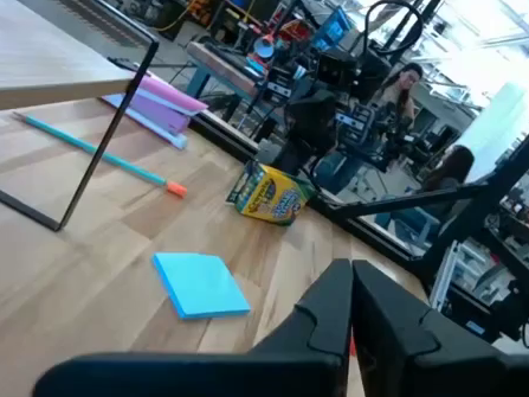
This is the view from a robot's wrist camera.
Tell me the sideways distance I'd have to cover to line up with the light-blue square notepad. Answer in meters. A rough figure will do.
Answer:
left: 0.13 meters
From where this photo was taken, how far away is the light-blue square notepad in meters? A rough figure will do.
Answer:
approx. 0.37 meters
